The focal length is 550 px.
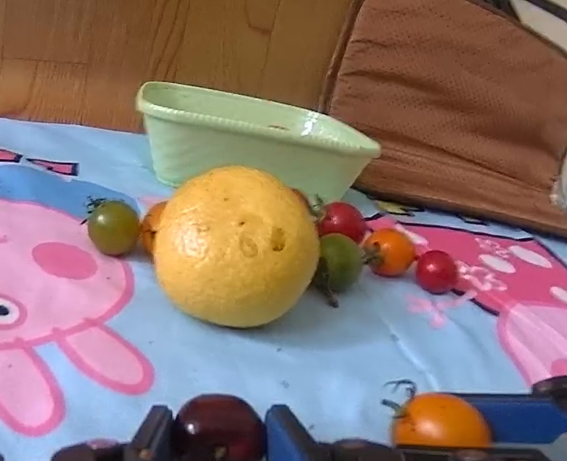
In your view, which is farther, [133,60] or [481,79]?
[481,79]

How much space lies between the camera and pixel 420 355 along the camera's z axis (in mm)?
247

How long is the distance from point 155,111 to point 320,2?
0.294 m

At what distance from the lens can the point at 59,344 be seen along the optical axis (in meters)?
0.187

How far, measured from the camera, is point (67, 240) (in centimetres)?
26.0

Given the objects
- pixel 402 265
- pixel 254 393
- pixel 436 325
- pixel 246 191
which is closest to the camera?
pixel 254 393

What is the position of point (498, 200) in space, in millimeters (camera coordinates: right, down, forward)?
(250, -40, 604)

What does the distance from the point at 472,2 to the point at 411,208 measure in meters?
0.293

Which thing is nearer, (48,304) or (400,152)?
(48,304)

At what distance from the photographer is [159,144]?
14.17 inches

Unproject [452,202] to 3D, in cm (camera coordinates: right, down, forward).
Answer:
(15.7, -2.8, 49.0)

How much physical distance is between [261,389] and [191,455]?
0.191ft

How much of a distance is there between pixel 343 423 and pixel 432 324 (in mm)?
106

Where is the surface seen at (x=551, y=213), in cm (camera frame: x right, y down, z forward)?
(33.7, -2.8, 63.1)

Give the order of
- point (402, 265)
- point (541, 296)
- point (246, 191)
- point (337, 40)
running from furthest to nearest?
point (337, 40) > point (541, 296) > point (402, 265) > point (246, 191)

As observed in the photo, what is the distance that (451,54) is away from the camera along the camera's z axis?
0.597 metres

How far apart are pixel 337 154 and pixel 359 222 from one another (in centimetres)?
6.2

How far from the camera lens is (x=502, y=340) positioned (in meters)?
0.283

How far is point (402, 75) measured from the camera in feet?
1.948

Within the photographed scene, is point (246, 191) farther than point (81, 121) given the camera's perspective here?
No

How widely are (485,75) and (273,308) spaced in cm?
52.7

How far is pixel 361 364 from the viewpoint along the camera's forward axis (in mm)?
229

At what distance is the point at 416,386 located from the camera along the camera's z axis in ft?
0.734
